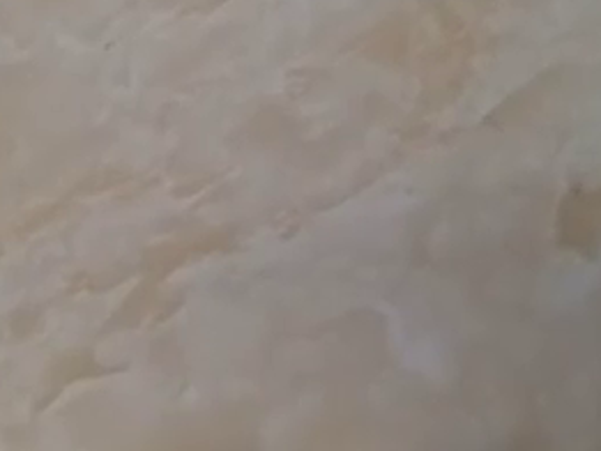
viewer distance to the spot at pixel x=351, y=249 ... 0.308 m
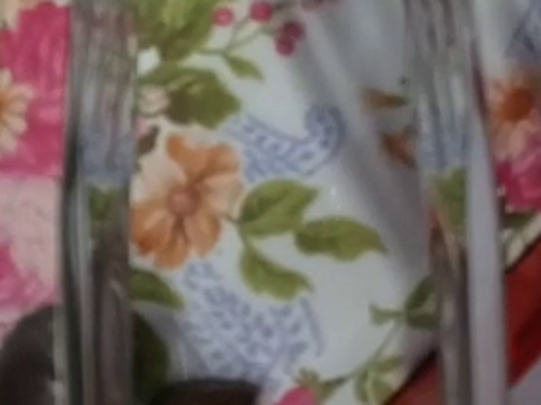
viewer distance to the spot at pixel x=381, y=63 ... 0.180 m
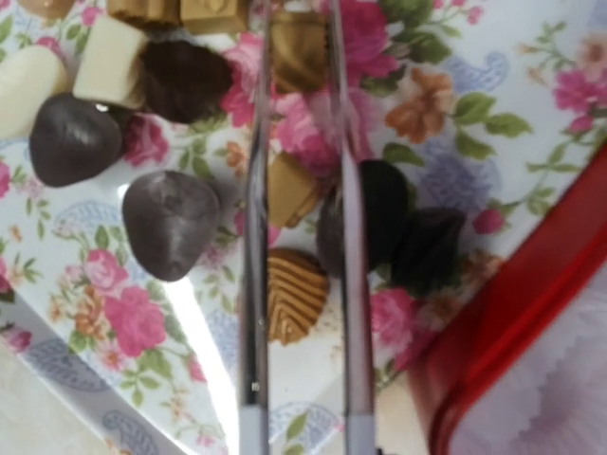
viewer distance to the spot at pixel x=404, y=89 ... 0.151 m
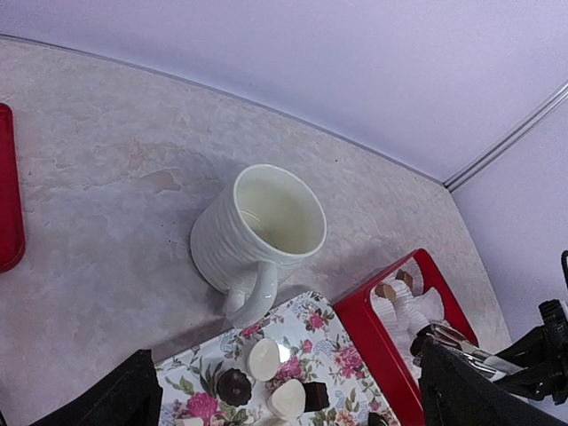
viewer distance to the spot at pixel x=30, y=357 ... 0.150 m
